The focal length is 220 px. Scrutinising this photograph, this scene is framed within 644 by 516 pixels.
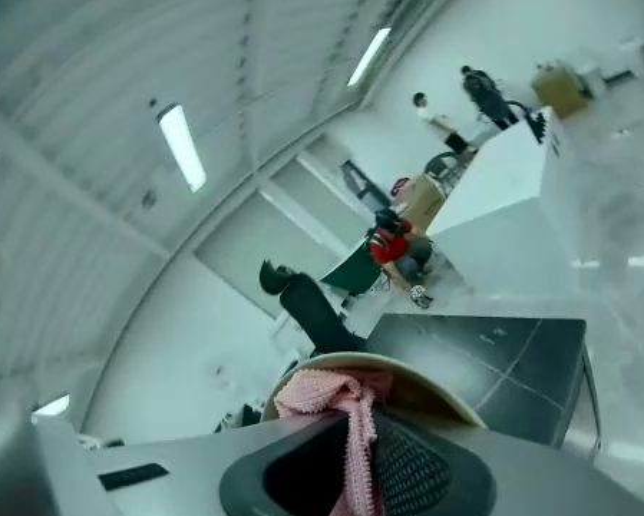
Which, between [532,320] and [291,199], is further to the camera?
[291,199]

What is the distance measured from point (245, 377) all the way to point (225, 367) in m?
0.340

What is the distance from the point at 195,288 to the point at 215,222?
1.078 meters

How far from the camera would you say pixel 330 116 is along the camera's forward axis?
435.3 cm

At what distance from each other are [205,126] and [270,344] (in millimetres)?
3029

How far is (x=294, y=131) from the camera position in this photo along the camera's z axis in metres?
3.927

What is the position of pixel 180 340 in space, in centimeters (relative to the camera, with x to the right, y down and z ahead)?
(-217.2, 113.5, 289.5)

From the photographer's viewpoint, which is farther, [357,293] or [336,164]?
[336,164]

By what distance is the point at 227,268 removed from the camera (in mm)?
3434

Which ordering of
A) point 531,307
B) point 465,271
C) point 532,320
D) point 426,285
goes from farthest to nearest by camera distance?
point 426,285 > point 465,271 > point 531,307 > point 532,320

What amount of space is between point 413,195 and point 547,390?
3131mm

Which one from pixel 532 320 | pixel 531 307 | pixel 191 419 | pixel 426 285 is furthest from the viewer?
pixel 191 419

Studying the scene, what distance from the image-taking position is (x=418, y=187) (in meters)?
2.875

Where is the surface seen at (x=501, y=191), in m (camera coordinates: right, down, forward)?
(0.865, -0.374, 0.852)

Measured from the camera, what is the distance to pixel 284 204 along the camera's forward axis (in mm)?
3846

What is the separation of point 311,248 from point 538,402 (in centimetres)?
377.8

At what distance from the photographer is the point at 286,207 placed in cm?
384.3

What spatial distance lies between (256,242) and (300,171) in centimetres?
159.1

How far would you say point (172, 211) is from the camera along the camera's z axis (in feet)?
9.200

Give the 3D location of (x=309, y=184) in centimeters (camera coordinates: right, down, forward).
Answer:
(-25.8, -137.8, 407.7)

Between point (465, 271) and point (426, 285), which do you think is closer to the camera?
point (465, 271)

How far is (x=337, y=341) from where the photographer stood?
111.2 cm

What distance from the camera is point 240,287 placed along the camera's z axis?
341.6 cm
